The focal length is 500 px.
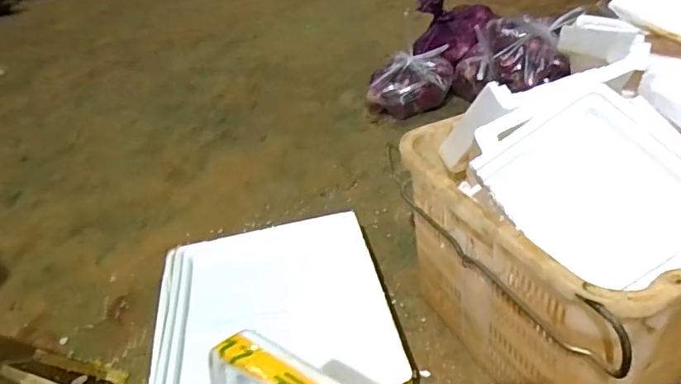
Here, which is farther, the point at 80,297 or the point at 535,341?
the point at 80,297

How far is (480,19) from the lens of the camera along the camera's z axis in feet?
6.34

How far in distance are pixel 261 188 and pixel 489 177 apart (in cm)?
89.0

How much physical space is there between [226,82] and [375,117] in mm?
739

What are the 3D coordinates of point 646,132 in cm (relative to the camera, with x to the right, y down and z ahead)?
(38.9, -7.5, 63.4)

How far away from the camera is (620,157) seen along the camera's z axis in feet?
2.11

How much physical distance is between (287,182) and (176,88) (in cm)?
95.7

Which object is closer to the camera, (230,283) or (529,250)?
(529,250)

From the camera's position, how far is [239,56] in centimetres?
229.2

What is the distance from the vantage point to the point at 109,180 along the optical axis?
5.058 ft

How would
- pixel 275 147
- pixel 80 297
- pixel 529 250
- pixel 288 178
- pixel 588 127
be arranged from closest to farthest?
pixel 529 250
pixel 588 127
pixel 80 297
pixel 288 178
pixel 275 147

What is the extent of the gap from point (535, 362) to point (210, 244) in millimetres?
722

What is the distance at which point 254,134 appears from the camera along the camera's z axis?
175.1 cm

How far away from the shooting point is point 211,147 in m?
1.70

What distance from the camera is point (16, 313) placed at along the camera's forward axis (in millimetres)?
1087

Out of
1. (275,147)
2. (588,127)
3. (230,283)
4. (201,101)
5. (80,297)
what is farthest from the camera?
(201,101)

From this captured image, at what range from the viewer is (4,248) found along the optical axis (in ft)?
4.11

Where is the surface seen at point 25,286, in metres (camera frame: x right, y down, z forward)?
(-0.740, 0.222, 1.171)

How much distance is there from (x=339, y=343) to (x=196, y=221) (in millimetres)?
612

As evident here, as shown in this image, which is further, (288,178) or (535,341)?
(288,178)

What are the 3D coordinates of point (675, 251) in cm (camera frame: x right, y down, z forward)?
(39.0, 6.9, 58.1)

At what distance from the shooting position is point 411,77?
1717 mm

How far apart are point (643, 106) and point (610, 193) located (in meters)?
0.12
